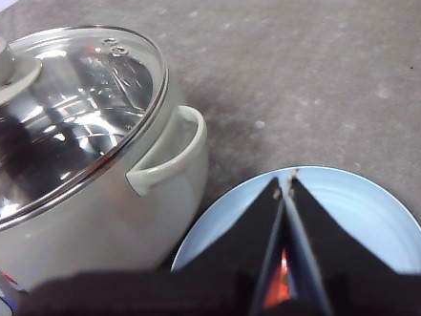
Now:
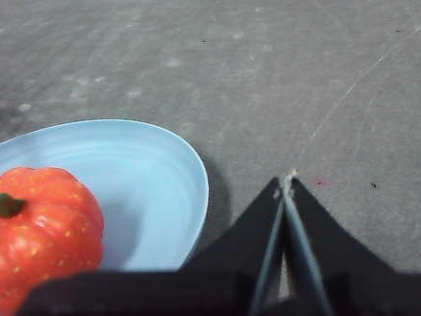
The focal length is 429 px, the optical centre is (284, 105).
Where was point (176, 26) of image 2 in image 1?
[382, 42]
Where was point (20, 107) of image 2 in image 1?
[256, 123]
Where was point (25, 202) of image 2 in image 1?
hidden
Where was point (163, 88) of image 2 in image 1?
[376, 125]
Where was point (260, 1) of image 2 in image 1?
out of view
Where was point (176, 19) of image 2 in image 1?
[382, 32]
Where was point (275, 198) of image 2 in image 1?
on the gripper
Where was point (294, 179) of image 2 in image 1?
on the gripper
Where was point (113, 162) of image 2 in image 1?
[340, 208]
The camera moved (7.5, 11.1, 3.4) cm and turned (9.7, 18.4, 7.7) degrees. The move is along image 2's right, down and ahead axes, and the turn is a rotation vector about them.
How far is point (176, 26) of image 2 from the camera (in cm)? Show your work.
Same point in image 1: (382, 42)
Lens distortion: small
Corrected for the turn = (382, 42) rotated by (-9.7, -18.4, -7.7) degrees = (238, 113)
Shift in y = 113 - 26 = 87 px
Pixels from centre = 113 - 105 = 8 px
Depth = (focal length * move down - pixels from centre * move ahead) / shift = (429 * 11.1 - 8 * 3.4) / 87 = (4761.9 - 27.2) / 87 = 4734.7 / 87 = 54.4 cm
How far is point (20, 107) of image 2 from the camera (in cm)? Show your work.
Same point in image 1: (256, 123)
Lens distortion: small
Corrected for the turn = (256, 123) rotated by (-9.7, -18.4, -7.7) degrees = (115, 216)
Shift in y = 216 - 107 = 109 px
Pixels from centre = 216 - 105 = 111 px
Depth = (focal length * move down - pixels from centre * move ahead) / shift = (429 * 11.1 - 111 * 3.4) / 109 = (4761.9 - 377.4) / 109 = 4384.5 / 109 = 40.2 cm
